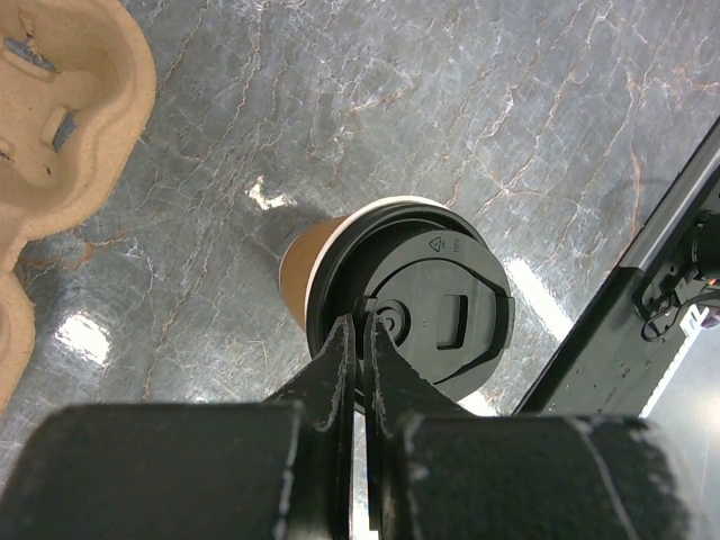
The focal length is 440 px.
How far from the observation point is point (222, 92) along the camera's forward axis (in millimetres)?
229

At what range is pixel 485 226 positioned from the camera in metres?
0.317

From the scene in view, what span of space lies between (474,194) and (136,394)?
24.3cm

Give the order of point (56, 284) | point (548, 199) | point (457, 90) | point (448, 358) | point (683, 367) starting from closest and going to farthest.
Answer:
point (448, 358)
point (56, 284)
point (457, 90)
point (548, 199)
point (683, 367)

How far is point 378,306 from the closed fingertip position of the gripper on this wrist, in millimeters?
10

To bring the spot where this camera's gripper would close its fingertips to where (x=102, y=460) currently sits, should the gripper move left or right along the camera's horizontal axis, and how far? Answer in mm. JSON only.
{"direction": "left", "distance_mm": 17}

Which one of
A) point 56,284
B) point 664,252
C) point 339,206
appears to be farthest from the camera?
point 664,252

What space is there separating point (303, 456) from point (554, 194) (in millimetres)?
349

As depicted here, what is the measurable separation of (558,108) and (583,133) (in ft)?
0.111

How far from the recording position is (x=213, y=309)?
0.240 m

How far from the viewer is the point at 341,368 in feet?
0.324

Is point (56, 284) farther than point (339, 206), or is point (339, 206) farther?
point (339, 206)

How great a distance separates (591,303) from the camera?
391 mm

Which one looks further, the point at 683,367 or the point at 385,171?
the point at 683,367

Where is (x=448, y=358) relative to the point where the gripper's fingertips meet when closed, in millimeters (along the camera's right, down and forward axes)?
(33, 15, 21)

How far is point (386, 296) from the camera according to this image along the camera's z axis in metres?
0.153

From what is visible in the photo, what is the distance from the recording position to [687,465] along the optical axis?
47.8cm

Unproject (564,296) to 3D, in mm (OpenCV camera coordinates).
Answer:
(164, 20, 364)

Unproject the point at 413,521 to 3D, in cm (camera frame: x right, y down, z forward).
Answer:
(0.3, 1.7, 3.0)

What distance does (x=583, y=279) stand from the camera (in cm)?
37.1

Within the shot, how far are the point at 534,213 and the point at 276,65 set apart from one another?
0.705ft

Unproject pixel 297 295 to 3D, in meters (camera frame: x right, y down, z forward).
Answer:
(-0.033, 0.011, 0.212)

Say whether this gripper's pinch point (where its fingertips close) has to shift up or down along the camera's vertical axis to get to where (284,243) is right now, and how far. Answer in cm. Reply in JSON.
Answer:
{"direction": "up", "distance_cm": 3.5}

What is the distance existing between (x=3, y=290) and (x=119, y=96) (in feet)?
0.283

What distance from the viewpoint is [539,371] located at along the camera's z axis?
1.184 ft

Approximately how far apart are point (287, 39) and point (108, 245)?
0.473ft
